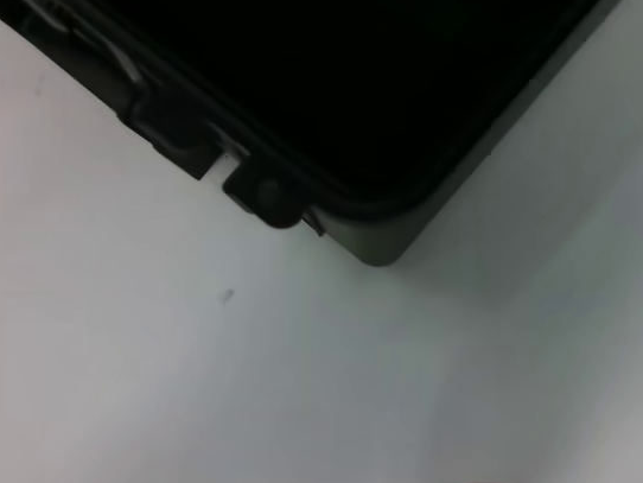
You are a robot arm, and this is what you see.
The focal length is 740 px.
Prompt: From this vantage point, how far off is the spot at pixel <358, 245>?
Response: Close to 23.4 cm.

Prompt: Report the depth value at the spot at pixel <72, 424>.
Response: It's 26.8 cm away.

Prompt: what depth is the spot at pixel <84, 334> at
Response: Roughly 27.2 cm.

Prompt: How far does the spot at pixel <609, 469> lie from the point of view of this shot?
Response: I'd say 24.5 cm.

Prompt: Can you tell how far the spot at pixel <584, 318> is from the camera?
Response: Roughly 25.6 cm from the viewpoint.

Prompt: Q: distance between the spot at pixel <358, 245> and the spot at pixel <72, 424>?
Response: Roughly 12.7 cm.

